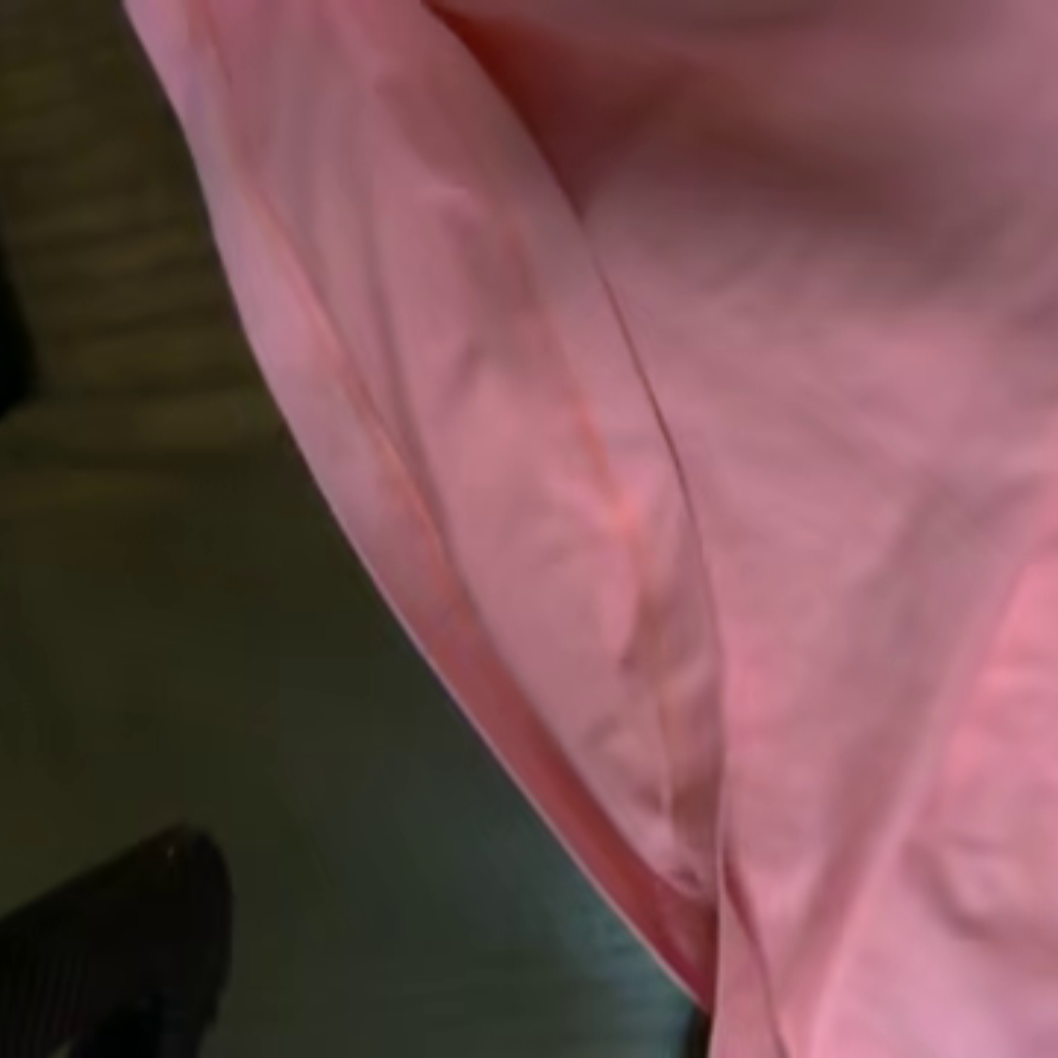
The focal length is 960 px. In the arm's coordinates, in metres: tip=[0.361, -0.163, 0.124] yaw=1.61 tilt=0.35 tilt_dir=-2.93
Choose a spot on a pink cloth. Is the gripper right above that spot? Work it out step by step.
Pink cloth: pixel (933, 371)
Going straight down, the gripper lands at: (694, 612)
Gap right in the image ≈ 0.052 m
Gap up in the image ≈ 0.056 m
Image right, in the arm's axes = (cos(yaw), sin(yaw)) = (cos(1.61), sin(1.61)) = (-0.039, 0.999)
Image up, in the arm's axes = (-sin(yaw), cos(yaw)) = (-0.999, -0.039)
Move = gap right · image right + gap up · image up = 0.052 · (-0.039, 0.999) + 0.056 · (-0.999, -0.039) = (-0.058, 0.050) m
Target = tip + move = (0.361, -0.163) + (-0.058, 0.050) = (0.303, -0.113) m
Length of the move = √((-0.058)² + 0.050²) = 0.077 m
Lined up (within 0.02 m)? 0.077 ≥ 0.02, so no
